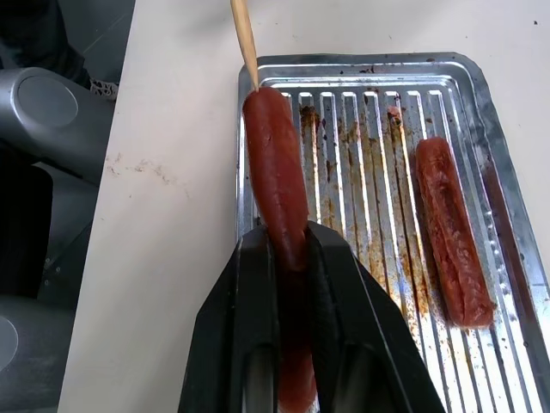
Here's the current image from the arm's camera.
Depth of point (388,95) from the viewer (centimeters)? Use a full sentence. The depth of point (388,95) is 20 centimeters.
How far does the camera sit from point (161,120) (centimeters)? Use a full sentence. Looking through the camera, point (161,120) is about 20 centimeters away.
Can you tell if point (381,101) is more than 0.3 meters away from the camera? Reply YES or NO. NO
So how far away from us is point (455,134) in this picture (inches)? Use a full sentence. The camera is separated from point (455,134) by 8 inches.
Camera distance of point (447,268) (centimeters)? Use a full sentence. Seen from the camera, point (447,268) lies at a depth of 16 centimeters.
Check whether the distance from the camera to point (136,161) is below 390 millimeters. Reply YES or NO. YES
